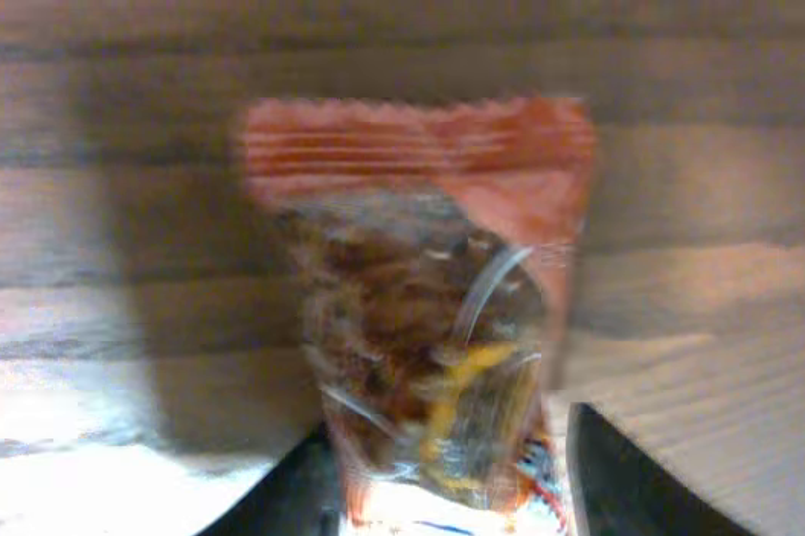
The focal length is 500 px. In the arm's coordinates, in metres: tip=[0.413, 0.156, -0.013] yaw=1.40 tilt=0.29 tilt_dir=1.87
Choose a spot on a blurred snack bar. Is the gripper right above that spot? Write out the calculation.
Blurred snack bar: at (413, 274)
Going straight down, the gripper lands at: (438, 453)
Gap right in the picture ~ -0.006 m
Gap up in the picture ~ 0.039 m
Picture right, in the arm's axes = (cos(yaw), sin(yaw)) = (cos(1.40), sin(1.40)) = (0.170, 0.985)
Picture up, in the arm's axes = (-sin(yaw), cos(yaw)) = (-0.985, 0.170)
Move = gap right * picture right + gap up * picture up = -0.006 * (0.170, 0.985) + 0.039 * (-0.985, 0.170) = (-0.039, 0.001) m
New position = tip + move = (0.413, 0.156) + (-0.039, 0.001) = (0.374, 0.157) m
Length of the move = sqrt((-0.039)**2 + 0.001**2) = 0.039 m
Lined up (within 0.02 m)? 0.039 >= 0.02, so no
